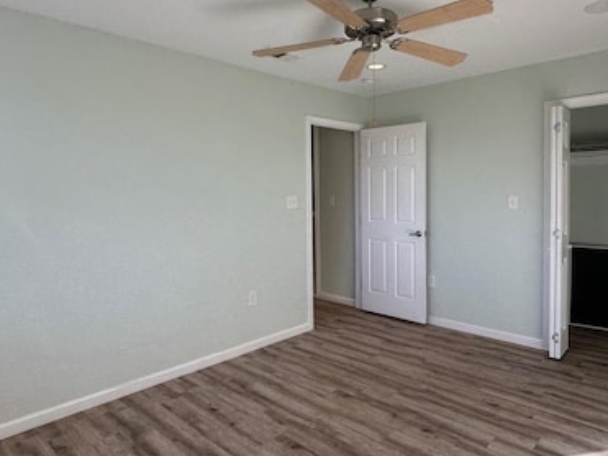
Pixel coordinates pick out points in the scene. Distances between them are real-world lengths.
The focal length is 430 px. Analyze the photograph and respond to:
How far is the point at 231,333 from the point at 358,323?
139cm

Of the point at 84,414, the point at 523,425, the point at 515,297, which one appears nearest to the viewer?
the point at 523,425

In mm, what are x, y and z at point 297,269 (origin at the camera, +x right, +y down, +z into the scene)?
(-36, 390, 4185)

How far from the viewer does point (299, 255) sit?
4.18 meters

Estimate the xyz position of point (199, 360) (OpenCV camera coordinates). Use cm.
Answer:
(-79, 102, 350)

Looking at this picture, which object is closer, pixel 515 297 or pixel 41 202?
pixel 41 202

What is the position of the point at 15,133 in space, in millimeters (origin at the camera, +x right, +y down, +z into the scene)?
(-1632, -551, 2603)

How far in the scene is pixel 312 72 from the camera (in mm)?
3744

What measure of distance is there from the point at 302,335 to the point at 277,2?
292 cm

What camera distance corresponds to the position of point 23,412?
274 centimetres

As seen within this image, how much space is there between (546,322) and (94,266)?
348cm

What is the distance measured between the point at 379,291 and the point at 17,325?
10.5ft

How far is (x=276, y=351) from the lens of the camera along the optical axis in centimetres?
381

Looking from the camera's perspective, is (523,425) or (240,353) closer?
(523,425)

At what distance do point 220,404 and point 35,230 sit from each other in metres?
1.56

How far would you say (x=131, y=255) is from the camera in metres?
3.12

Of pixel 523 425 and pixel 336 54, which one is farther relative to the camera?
pixel 336 54

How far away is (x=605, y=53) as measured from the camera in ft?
9.89

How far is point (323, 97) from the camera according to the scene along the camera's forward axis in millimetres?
4256

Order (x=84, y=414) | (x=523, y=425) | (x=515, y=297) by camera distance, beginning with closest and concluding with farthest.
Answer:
1. (x=523, y=425)
2. (x=84, y=414)
3. (x=515, y=297)

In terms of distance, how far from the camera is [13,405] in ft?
8.88

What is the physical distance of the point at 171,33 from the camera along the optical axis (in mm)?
2905

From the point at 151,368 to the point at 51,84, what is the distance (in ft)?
6.56
